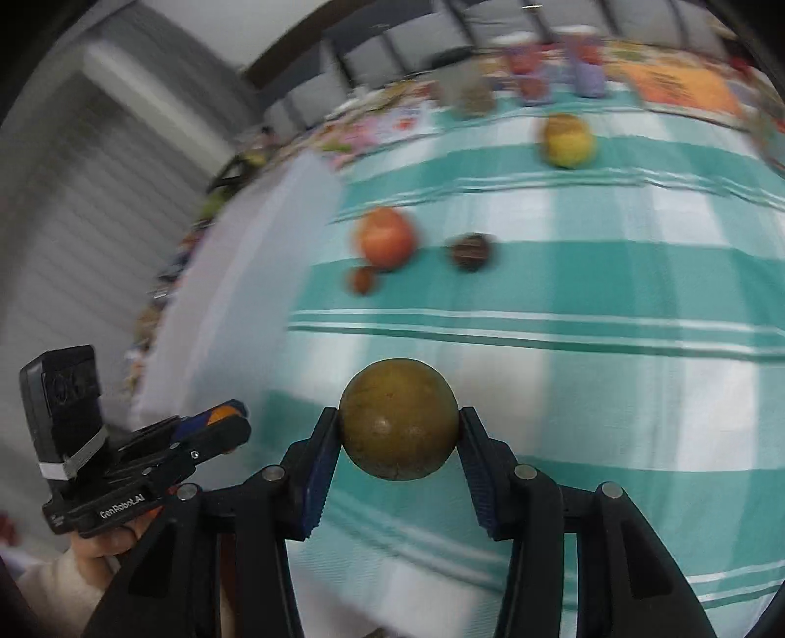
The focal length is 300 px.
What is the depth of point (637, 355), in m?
0.155
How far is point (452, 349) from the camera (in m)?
0.236
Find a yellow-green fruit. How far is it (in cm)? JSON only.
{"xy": [568, 138], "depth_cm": 20.8}
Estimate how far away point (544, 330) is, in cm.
20.1
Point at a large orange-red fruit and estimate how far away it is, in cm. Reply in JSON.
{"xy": [385, 238], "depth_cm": 27.0}
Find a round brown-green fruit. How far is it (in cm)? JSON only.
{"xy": [399, 408], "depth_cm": 9.8}
